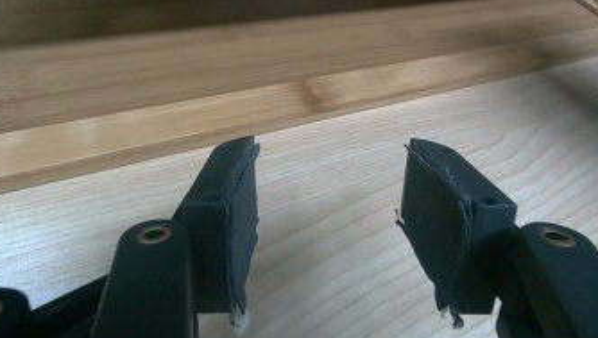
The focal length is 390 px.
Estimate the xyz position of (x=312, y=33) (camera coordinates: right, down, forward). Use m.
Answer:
(0.008, -0.082, 0.231)

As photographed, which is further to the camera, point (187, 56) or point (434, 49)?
point (434, 49)

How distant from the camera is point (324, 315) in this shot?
136 millimetres

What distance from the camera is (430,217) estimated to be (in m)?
0.088

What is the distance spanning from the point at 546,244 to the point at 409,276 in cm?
8.8

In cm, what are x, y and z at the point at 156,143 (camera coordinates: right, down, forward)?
(-5.8, -1.0, 15.6)

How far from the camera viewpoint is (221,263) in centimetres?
7.7

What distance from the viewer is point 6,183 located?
0.137m

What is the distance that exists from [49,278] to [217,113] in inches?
3.45

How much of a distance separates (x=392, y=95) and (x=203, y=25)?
0.112m

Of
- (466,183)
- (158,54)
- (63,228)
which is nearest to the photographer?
(466,183)

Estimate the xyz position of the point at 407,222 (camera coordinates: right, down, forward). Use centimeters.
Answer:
(2.8, 1.4, 10.3)

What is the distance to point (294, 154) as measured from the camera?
0.581ft

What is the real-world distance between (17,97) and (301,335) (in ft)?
0.495

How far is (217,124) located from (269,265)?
0.212 feet

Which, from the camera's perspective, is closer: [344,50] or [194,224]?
[194,224]

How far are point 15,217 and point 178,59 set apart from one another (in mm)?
101

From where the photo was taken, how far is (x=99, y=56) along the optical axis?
18.5cm

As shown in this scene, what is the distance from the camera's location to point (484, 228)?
74mm

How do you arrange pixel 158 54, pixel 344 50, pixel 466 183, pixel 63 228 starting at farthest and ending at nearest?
1. pixel 344 50
2. pixel 158 54
3. pixel 63 228
4. pixel 466 183

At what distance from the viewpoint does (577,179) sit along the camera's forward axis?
202mm

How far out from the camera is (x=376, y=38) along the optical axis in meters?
0.240

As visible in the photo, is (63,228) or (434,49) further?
(434,49)
